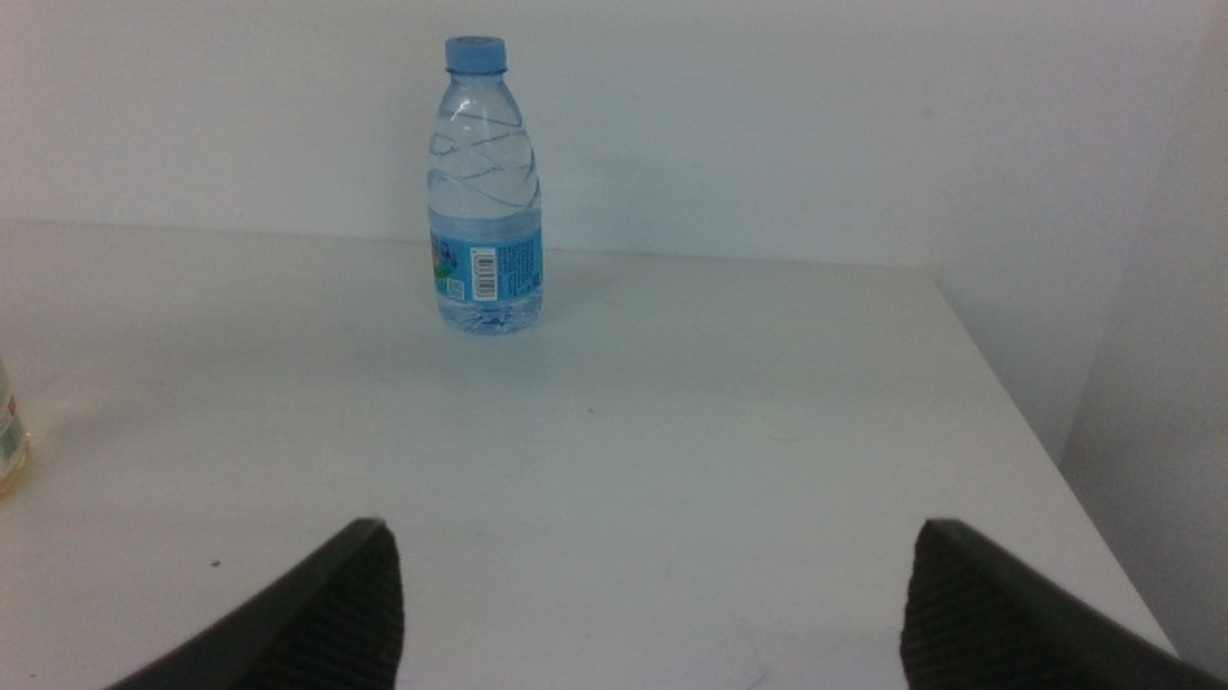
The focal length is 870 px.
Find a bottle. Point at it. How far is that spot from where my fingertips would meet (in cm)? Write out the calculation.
Where the fingertips would meet: pixel (661, 576), depth ≈ 11.9 cm
Bottle: pixel (484, 190), depth ≈ 48.3 cm
Forward = object depth − fingertip depth = 48.3 − 11.9 = 36.4 cm
Right of the fingertips ≈ -7.8 cm
Down from the fingertips ≈ -11.8 cm
Distance = √(forward² + right² + down²) = √(36.4² + (-7.8)² + (-11.8)²) = 39.1 cm
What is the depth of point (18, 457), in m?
0.388
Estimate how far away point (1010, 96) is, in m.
0.590
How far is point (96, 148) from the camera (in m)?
0.637
